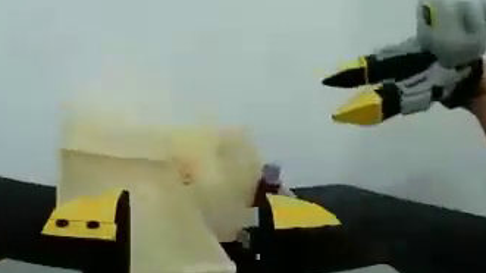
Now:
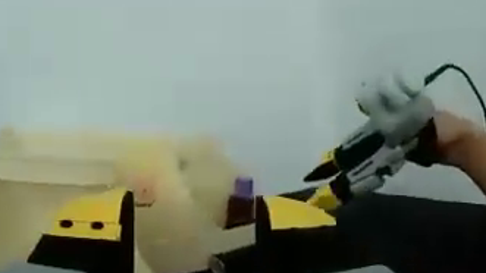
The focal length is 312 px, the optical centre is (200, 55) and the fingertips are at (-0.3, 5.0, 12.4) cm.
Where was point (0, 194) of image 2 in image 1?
[75, 164]
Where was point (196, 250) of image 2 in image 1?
[227, 223]
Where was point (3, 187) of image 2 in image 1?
[77, 158]
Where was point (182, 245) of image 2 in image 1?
[216, 218]
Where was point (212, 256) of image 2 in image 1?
[241, 229]
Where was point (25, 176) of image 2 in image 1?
[98, 149]
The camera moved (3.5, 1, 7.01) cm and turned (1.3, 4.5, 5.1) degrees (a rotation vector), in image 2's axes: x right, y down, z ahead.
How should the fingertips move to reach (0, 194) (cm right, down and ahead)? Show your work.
Same point in image 1: (75, 164)
Lens distortion: too large to triangulate
Depth ≈ 22.9 cm
Right of the camera ≈ -18.9 cm
Down from the camera ≈ 13.2 cm
From the fingertips = (right, down, depth) − fingertips = (-18.9, 13.2, 22.9) − (-0.3, 5.0, 12.4) = (-18.6, 8.2, 10.5) cm
Between the fingers? no
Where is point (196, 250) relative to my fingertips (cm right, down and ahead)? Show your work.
Same point in image 1: (227, 223)
Lens distortion: too large to triangulate
Depth ≈ 30.6 cm
Right of the camera ≈ -0.5 cm
Down from the camera ≈ 22.2 cm
From the fingertips = (right, down, depth) − fingertips = (-0.5, 22.2, 30.6) − (-0.3, 5.0, 12.4) = (-0.2, 17.2, 18.2) cm
Between the fingers? no
